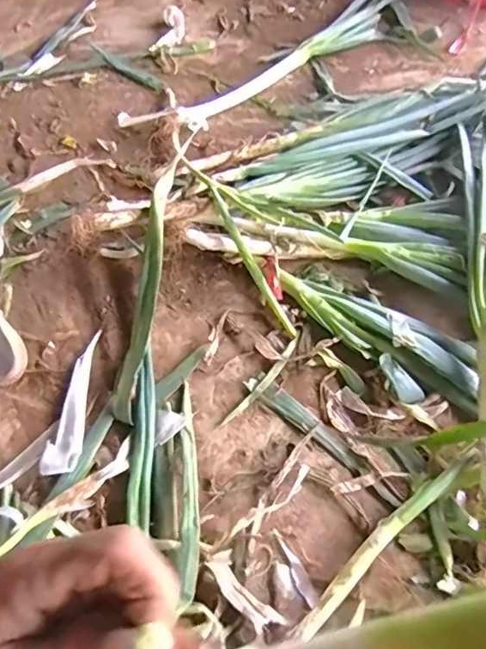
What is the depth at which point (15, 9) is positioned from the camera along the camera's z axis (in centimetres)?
136.8

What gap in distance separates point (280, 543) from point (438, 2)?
1.45m

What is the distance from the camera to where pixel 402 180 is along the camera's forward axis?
3.371ft

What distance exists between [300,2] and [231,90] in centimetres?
45.1

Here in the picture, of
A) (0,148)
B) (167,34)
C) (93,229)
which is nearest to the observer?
(93,229)

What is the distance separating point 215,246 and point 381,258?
11.40 inches

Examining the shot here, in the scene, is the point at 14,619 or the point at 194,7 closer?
the point at 14,619

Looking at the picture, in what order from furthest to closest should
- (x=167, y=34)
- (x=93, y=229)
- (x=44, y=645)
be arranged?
(x=167, y=34), (x=93, y=229), (x=44, y=645)

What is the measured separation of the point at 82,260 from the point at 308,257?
0.41 metres

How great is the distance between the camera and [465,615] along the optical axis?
0.22m

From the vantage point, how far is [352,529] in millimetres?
721

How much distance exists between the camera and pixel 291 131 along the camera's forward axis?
44.49 inches

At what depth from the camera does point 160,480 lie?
73.9 cm

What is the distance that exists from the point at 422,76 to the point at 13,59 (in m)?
0.99

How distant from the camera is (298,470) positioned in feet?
2.47

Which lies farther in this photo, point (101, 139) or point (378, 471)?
point (101, 139)

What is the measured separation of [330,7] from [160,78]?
0.54 meters

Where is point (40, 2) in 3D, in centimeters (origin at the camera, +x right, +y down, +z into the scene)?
(-54.5, -86.7, 140.3)

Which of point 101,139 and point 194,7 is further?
point 194,7

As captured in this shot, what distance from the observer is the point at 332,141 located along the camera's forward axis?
1.09 metres

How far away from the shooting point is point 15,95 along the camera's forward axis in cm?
118.4

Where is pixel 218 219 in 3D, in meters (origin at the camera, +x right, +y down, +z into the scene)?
(-0.044, -0.187, 0.939)

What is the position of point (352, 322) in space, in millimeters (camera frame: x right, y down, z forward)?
(178, -2, 865)
